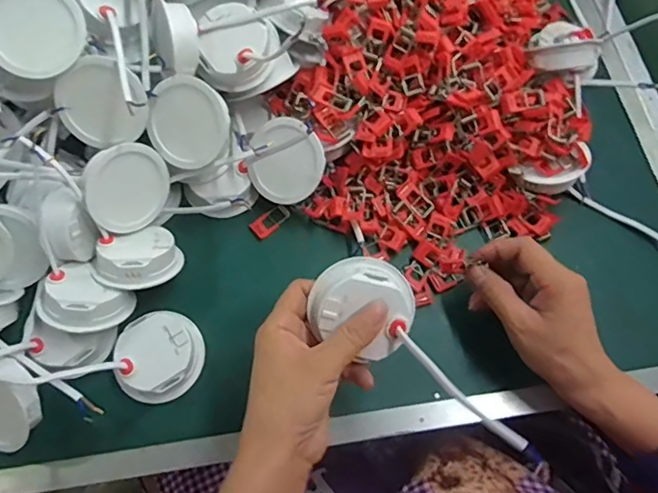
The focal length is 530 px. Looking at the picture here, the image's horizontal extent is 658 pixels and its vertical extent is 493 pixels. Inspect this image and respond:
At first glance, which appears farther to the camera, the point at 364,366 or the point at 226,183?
the point at 226,183

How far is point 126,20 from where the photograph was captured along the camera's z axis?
43.0cm

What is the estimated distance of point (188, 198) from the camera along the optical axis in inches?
19.16

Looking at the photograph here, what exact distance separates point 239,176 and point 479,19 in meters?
0.264

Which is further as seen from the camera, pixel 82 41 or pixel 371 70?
pixel 371 70

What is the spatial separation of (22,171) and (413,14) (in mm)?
353

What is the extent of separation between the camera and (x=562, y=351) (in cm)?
37.9

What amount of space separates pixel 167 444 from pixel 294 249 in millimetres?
189

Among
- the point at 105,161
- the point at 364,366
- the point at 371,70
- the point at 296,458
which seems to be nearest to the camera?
the point at 296,458

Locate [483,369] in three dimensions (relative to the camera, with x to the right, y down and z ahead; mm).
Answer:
(126, 100, 442)

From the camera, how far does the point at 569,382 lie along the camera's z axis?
38.2 cm

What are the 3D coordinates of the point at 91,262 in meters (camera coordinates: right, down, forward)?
(-0.195, 0.013, 0.432)

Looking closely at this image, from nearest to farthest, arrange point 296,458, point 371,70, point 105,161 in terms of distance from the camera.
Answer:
point 296,458 → point 105,161 → point 371,70

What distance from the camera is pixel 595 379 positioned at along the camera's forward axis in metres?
0.376

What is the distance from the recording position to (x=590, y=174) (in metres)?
0.496

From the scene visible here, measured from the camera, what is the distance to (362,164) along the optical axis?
478 mm

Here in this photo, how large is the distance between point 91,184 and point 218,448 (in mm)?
225

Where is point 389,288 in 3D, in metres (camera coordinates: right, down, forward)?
(0.039, 0.027, 0.348)

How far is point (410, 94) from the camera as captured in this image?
0.471 meters

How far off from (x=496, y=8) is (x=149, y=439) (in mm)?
481

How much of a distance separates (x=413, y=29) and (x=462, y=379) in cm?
30.2

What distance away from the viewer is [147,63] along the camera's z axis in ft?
1.379
